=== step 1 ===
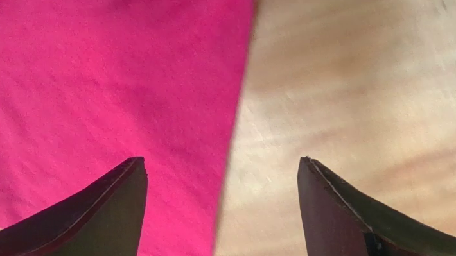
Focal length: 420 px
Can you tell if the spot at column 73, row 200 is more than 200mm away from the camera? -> No
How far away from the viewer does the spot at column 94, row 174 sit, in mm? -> About 244mm
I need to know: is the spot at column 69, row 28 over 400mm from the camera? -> No
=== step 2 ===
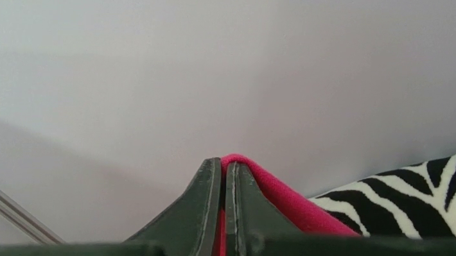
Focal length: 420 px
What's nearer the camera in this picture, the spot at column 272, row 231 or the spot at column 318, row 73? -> The spot at column 272, row 231
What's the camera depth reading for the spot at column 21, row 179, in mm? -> About 919mm
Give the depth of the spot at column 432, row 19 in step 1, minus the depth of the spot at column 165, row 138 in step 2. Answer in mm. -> -622mm
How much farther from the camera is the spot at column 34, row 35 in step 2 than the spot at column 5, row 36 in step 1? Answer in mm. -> 458mm
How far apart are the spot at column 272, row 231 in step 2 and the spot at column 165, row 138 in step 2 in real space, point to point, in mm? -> About 715mm
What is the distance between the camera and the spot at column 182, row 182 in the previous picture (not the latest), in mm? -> About 227mm
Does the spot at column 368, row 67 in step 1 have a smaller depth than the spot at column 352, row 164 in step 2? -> Yes
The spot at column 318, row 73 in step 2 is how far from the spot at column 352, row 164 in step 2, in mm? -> About 203mm
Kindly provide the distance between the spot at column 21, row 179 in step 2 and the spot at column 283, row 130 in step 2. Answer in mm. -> About 602mm
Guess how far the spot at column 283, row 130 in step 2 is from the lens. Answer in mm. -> About 736mm
